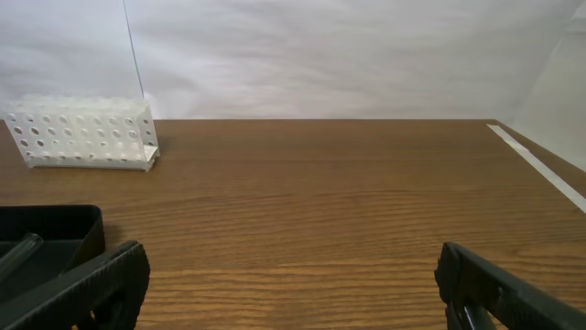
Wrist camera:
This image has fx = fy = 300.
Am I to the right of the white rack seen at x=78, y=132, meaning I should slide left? yep
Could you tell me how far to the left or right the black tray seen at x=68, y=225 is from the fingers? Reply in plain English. Laterally, the black tray seen at x=68, y=225 lies away from the gripper tips by 24.6 cm to the left.
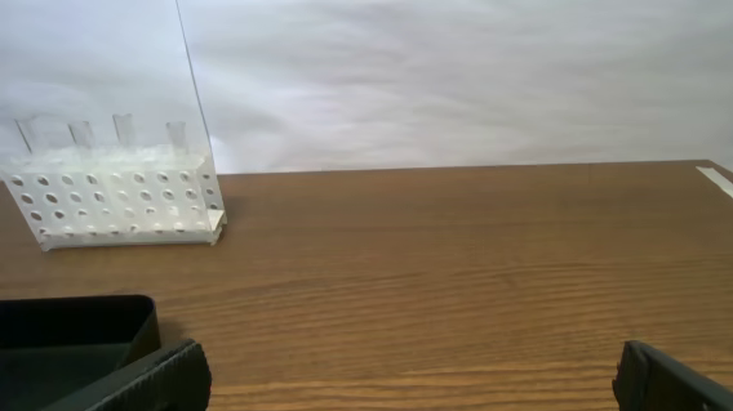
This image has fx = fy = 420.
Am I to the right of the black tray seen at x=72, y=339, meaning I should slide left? yep
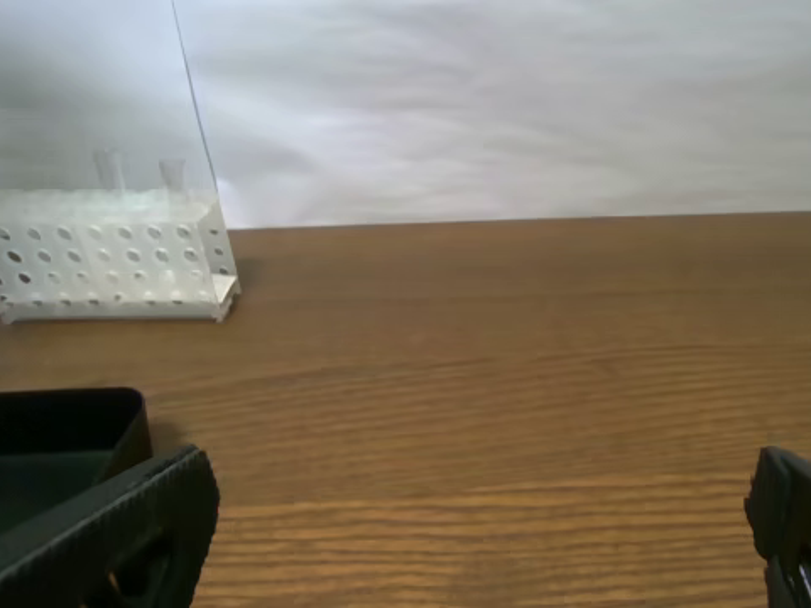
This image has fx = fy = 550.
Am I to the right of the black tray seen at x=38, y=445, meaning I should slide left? yep
